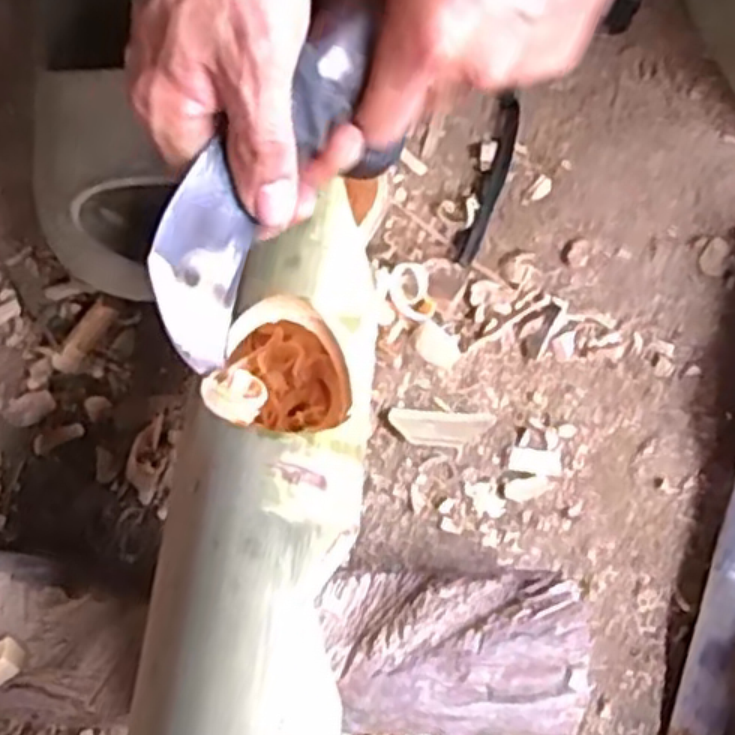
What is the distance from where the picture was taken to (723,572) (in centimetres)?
44.6

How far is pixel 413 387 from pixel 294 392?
94mm

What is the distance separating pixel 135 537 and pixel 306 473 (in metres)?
0.146

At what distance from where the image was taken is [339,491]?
348mm

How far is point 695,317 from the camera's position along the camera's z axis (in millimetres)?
514

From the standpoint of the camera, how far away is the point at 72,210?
0.473 metres

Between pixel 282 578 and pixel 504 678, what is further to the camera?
pixel 504 678

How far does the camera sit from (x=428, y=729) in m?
0.386

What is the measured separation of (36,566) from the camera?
382 mm

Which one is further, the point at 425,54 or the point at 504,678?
the point at 504,678

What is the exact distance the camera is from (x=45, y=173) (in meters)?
0.487

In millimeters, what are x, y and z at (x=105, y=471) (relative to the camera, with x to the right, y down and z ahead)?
(-130, 53, 456)

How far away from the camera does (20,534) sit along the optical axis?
44.0 centimetres

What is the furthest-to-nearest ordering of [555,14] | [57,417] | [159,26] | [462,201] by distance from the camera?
1. [462,201]
2. [57,417]
3. [555,14]
4. [159,26]

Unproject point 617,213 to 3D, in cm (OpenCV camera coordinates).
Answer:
(13.6, -8.1, 54.1)

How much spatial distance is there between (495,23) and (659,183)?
0.245m

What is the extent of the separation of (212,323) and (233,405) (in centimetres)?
3.3

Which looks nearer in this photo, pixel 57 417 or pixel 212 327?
pixel 212 327

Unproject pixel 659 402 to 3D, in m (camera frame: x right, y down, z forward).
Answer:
(0.150, 0.021, 0.495)

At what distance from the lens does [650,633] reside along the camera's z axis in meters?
0.447

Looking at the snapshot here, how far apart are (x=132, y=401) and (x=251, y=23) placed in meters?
0.218

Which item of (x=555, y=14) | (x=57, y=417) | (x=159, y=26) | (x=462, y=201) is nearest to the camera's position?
(x=159, y=26)

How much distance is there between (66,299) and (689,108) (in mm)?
369
